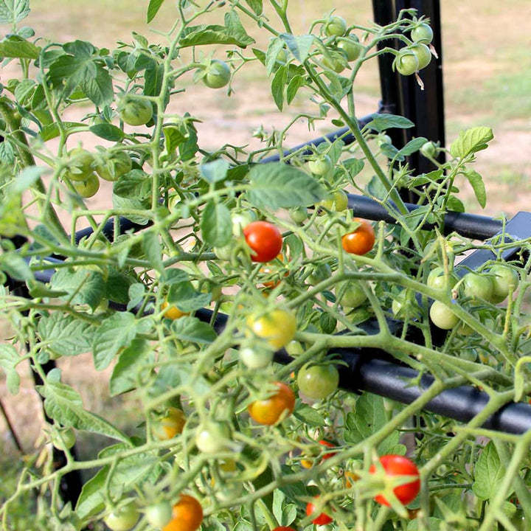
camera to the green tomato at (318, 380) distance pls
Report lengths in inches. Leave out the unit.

22.2

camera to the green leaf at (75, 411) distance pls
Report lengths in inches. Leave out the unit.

22.6

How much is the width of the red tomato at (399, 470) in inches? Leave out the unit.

1.0

